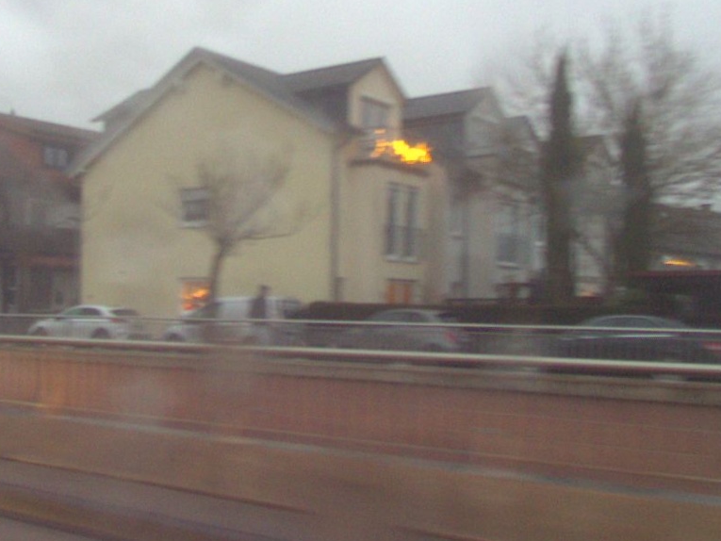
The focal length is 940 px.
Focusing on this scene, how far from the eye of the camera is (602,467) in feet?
44.7

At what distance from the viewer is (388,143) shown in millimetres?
30803

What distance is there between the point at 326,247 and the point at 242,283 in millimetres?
3110

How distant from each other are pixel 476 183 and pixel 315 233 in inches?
292

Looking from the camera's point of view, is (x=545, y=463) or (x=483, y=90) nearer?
(x=545, y=463)

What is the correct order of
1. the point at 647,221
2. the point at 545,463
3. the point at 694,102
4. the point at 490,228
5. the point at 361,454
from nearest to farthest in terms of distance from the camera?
the point at 545,463 < the point at 361,454 < the point at 647,221 < the point at 694,102 < the point at 490,228

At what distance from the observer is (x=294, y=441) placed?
1619cm

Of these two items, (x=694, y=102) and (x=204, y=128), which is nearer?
(x=694, y=102)

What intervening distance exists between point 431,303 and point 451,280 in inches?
225

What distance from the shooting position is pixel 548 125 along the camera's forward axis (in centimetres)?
2861

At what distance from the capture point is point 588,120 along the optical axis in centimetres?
2868

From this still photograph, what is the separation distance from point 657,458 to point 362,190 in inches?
641

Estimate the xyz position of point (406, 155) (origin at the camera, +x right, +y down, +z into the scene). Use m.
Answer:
(1.38, -3.55, 30.60)

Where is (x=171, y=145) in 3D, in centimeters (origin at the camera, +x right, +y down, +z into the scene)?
(-626, -402, 3055)

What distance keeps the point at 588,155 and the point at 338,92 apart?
7.42 metres

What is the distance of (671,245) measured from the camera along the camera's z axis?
2719 cm

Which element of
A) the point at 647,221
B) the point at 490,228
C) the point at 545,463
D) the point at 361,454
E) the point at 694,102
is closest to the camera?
the point at 545,463

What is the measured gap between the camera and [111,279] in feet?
104

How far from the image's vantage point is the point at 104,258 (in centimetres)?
3180

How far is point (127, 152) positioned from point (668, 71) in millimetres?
16650

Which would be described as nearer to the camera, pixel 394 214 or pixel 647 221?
pixel 647 221

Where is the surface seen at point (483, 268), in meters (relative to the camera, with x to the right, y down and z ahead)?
(3.98, -0.06, 32.71)

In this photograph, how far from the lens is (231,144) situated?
1157 inches
